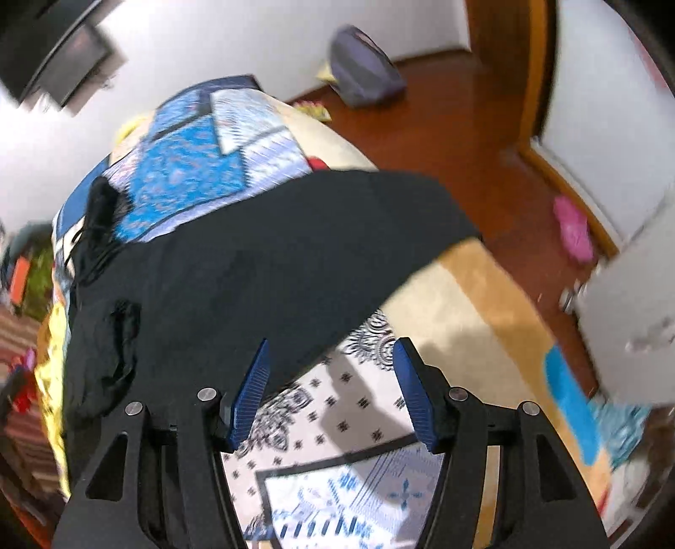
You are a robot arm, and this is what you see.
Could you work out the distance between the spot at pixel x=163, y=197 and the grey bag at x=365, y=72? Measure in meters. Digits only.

1.042

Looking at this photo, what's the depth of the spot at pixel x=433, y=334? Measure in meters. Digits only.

0.162

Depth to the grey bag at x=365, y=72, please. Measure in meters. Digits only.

0.890

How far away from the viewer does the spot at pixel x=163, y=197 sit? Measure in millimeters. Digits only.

368

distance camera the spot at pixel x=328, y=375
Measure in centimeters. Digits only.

16.1

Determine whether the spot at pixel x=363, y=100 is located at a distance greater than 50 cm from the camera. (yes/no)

Yes

